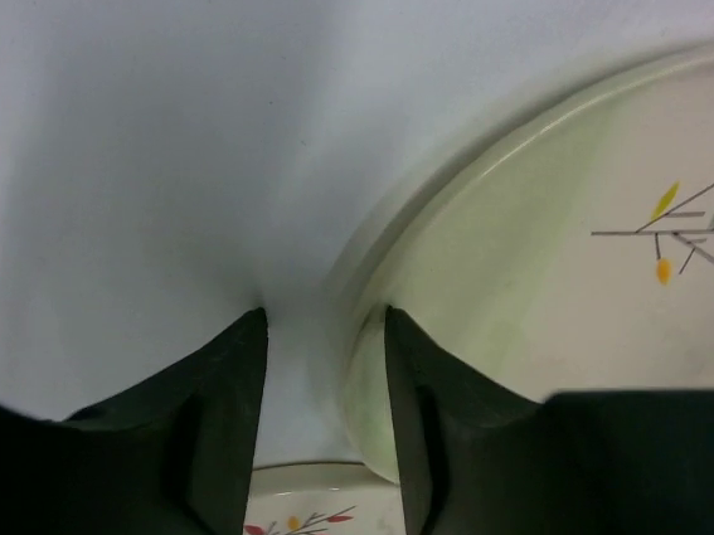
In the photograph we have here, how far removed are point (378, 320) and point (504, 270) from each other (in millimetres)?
42

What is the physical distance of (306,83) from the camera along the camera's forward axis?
4.17 inches

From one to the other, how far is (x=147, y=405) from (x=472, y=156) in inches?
3.74

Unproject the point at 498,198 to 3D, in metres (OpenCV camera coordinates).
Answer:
(0.039, -0.019, 0.136)

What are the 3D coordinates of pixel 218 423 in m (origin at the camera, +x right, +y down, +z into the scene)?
(-0.025, 0.028, 0.088)

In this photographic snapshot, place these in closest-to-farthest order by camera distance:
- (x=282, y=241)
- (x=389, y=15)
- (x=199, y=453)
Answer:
(x=199, y=453), (x=389, y=15), (x=282, y=241)

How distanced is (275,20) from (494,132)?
60mm

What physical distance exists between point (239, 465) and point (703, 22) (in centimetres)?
14.9

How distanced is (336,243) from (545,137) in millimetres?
61

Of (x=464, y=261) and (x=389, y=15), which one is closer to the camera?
(x=389, y=15)

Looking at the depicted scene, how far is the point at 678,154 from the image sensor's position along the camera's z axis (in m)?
0.141

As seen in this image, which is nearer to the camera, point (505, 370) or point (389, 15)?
point (389, 15)

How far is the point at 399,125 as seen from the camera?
117 millimetres

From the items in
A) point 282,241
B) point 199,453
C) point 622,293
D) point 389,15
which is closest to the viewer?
point 199,453

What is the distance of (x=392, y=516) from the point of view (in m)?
0.242

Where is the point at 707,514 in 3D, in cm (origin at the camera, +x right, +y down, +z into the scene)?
(2.1, 1.5, 3.1)

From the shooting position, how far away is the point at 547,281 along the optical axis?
161 millimetres

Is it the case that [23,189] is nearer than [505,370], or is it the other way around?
[23,189]

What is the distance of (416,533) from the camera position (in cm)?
7.7

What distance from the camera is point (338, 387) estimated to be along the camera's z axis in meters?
0.175

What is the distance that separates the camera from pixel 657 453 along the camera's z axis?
0.033 meters

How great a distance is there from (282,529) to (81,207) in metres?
0.178

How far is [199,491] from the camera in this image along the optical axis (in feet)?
0.250
